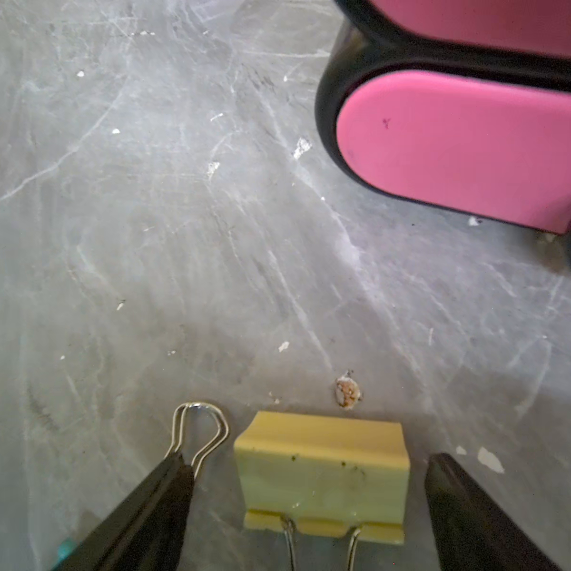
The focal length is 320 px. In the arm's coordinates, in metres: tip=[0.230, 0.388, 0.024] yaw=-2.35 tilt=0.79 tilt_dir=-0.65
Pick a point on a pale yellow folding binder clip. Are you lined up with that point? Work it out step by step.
Pale yellow folding binder clip: pixel (323, 464)
Where the gripper would land if lowered vertically: (304, 470)
Gap right in the picture ≈ 0.006 m
Gap up in the picture ≈ 0.002 m
Picture right, in the arm's axes = (cos(yaw), sin(yaw)) = (cos(-2.35), sin(-2.35)) = (-0.703, -0.711)
Picture up, in the arm's axes = (-sin(yaw), cos(yaw)) = (0.711, -0.703)
Move = gap right · picture right + gap up · picture up = 0.006 · (-0.703, -0.711) + 0.002 · (0.711, -0.703) = (-0.003, -0.006) m
Goal = tip + move = (0.230, 0.388) + (-0.003, -0.006) = (0.227, 0.382) m
Distance to move = √((-0.003)² + (-0.006)²) = 0.007 m
Lined up (within 0.02 m)? 0.007 < 0.02, so yes
